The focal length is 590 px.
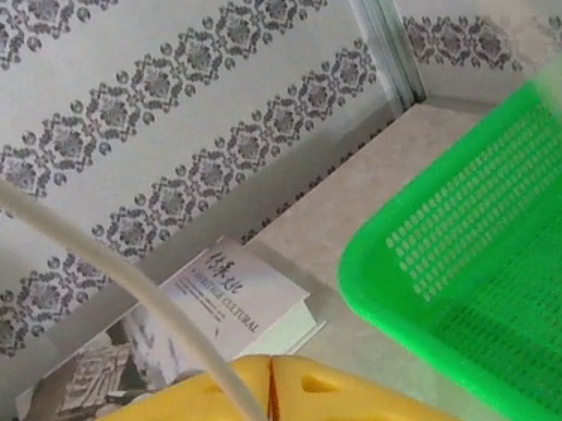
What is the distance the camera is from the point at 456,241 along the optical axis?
0.498 m

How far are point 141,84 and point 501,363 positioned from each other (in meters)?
0.461

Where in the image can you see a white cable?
(146, 294)

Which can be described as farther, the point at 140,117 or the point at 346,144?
the point at 346,144

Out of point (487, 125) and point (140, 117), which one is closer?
point (487, 125)

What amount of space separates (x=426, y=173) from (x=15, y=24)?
42.5 centimetres

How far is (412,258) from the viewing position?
1.575 ft

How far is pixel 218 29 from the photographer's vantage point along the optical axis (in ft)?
2.242

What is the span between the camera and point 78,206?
660 mm

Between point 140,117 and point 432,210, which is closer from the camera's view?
point 432,210

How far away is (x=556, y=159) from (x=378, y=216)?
189 millimetres

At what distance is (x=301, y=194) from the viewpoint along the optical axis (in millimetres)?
810

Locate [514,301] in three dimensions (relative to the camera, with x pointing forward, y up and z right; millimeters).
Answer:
(469, -70, 181)

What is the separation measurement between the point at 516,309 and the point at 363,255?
0.413 ft

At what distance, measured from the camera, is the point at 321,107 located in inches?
31.11

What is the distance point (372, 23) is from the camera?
0.772 metres

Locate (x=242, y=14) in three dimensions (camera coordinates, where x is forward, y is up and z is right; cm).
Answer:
(69.3, 23.7, -4.7)

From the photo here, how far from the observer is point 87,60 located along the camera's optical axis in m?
0.618
